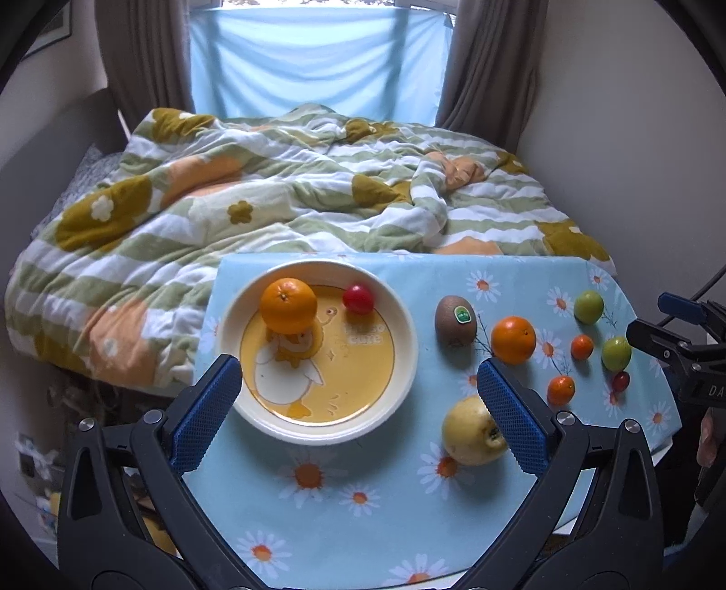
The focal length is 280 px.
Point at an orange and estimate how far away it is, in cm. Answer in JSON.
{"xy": [288, 302], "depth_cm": 26.0}
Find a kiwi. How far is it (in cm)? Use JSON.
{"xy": [454, 322], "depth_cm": 28.5}
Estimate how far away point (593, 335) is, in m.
0.321
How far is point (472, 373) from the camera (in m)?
0.283
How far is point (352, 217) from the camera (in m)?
0.709
